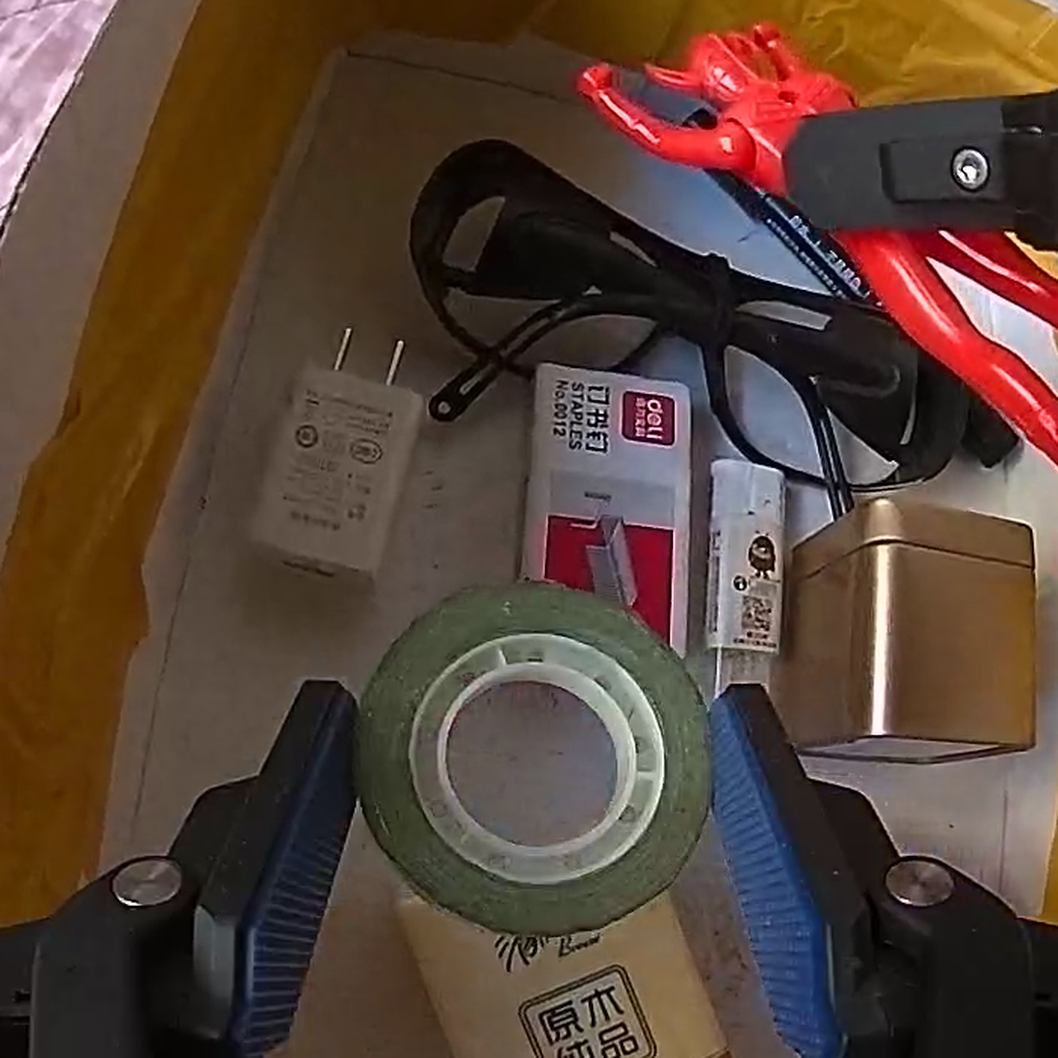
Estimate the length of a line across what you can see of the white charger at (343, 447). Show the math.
Real size ~ 4.3 cm
Endpoints: (310, 569), (362, 378)
Size in pixels = sqrt((362 - 310)**2 + (569 - 378)**2) = 198 px
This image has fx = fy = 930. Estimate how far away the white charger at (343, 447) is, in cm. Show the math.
Distance from the camera = focal length * real size / size in pixels = 930 * 4.3 / 198 = 20.2 cm
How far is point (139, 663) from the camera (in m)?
0.177
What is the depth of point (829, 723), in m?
0.188
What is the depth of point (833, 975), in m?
0.070
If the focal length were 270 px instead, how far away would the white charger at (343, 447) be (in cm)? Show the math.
Distance from the camera = focal length * real size / size in pixels = 270 * 4.3 / 198 = 5.9 cm
